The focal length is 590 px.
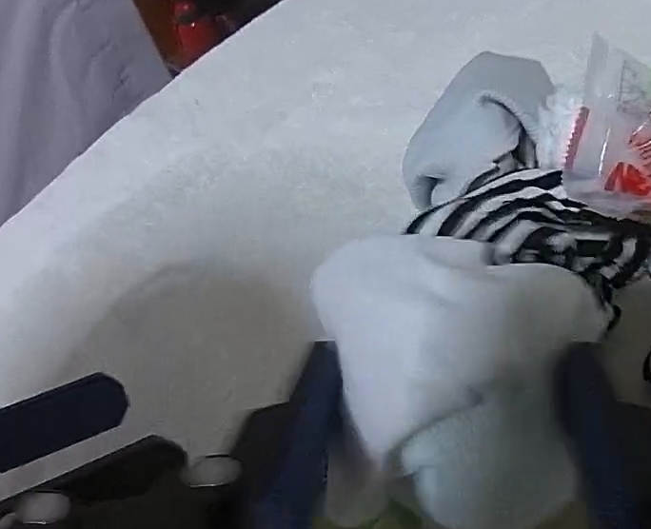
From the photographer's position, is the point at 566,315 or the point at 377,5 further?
the point at 377,5

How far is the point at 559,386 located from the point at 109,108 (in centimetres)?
117.2

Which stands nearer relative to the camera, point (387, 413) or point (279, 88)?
point (387, 413)

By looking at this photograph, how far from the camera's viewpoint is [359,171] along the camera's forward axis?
0.873ft

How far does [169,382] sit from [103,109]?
3.365 feet

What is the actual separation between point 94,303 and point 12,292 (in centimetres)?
7.8

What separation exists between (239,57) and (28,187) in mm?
887

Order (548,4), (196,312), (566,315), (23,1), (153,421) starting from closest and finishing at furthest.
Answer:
(566,315) → (153,421) → (196,312) → (548,4) → (23,1)

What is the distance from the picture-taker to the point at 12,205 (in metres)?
1.078

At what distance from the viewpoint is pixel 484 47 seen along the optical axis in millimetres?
298

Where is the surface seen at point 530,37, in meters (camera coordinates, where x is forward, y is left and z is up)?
(0.290, -0.109, 0.124)

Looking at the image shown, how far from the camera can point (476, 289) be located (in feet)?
0.367

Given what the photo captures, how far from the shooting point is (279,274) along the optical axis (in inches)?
9.57

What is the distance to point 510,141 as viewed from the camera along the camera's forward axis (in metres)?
0.185

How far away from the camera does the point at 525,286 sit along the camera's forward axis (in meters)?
0.112

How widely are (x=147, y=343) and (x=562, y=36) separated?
0.851 ft

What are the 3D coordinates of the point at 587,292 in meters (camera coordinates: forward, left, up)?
(0.115, -0.055, -0.007)

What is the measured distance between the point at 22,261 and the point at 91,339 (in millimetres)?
108

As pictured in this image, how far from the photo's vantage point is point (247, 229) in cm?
26.8

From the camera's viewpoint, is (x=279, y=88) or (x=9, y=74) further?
(x=9, y=74)

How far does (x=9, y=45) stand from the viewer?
933mm

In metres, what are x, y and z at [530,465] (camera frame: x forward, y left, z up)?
(0.106, -0.039, -0.040)

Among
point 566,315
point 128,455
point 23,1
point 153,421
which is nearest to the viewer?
point 566,315
